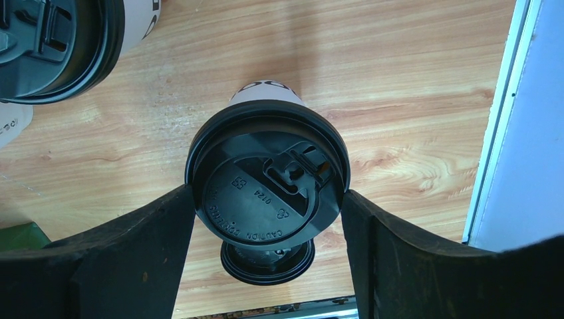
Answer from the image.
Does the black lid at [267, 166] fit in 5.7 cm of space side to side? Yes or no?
no
